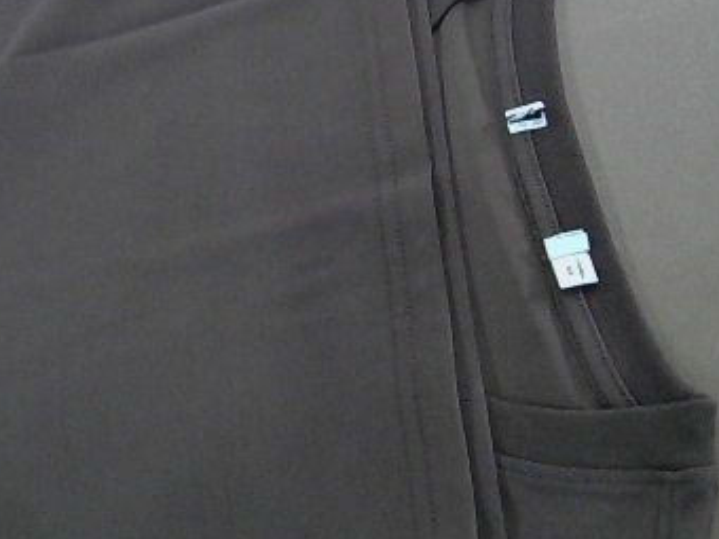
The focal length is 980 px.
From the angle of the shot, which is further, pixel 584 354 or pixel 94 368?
pixel 94 368

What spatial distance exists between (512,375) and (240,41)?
0.590ft

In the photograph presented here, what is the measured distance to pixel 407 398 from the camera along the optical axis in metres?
0.325

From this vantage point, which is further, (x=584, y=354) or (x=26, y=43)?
(x=26, y=43)

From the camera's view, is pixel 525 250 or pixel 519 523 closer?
pixel 519 523

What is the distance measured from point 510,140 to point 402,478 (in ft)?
0.393

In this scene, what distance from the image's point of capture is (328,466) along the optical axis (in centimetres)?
32.9

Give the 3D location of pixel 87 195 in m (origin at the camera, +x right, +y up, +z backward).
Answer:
(-0.113, 0.031, -0.401)

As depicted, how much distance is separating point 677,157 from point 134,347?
0.675 ft

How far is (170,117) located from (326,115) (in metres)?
0.072

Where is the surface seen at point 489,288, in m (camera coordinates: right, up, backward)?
(0.043, -0.006, -0.326)

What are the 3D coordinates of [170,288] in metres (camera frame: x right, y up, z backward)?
(-0.073, -0.007, -0.373)

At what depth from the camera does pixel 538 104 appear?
336mm

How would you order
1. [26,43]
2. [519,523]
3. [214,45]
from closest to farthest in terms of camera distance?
[519,523] → [214,45] → [26,43]

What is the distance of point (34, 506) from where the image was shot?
36.5cm

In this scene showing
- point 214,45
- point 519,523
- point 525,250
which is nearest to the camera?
point 519,523

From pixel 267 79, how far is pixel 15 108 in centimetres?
12.8

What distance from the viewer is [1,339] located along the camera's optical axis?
0.395 m

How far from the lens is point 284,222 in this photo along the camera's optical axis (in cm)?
36.3

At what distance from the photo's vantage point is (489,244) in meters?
0.331

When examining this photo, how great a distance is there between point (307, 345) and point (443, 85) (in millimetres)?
107

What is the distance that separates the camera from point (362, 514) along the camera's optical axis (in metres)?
0.320

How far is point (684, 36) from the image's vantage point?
328mm
